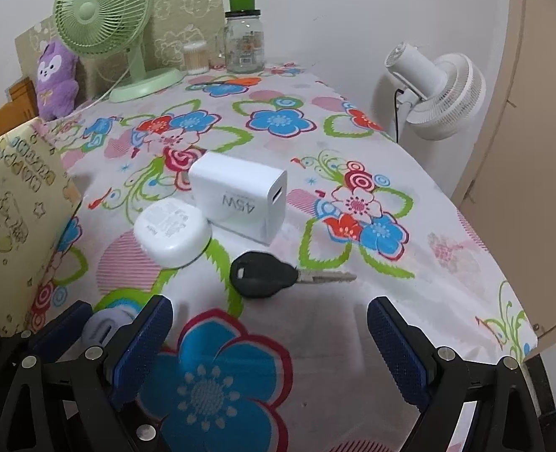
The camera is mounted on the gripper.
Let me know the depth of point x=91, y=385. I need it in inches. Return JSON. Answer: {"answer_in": 2.0}
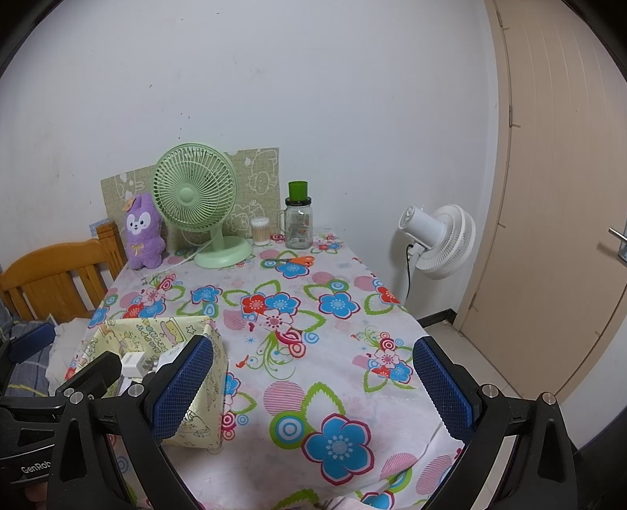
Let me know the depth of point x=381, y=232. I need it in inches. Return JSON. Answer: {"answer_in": 36.8}
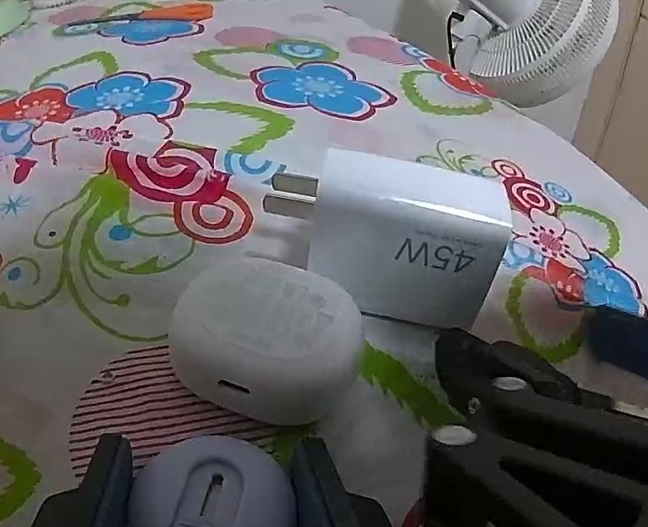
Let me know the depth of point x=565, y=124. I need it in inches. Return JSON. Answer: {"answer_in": 45.9}
